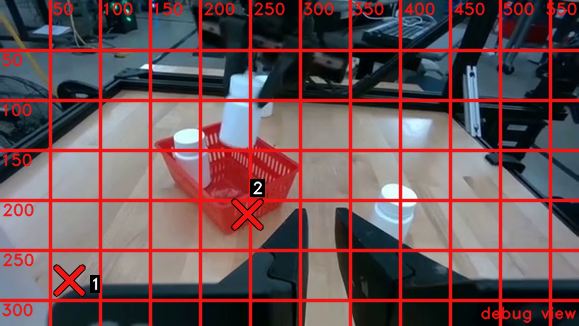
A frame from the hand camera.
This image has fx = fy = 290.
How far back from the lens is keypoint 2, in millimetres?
approximately 324 millimeters
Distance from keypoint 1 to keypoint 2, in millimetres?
approximately 174 millimeters
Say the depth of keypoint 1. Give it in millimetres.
approximately 267 millimeters
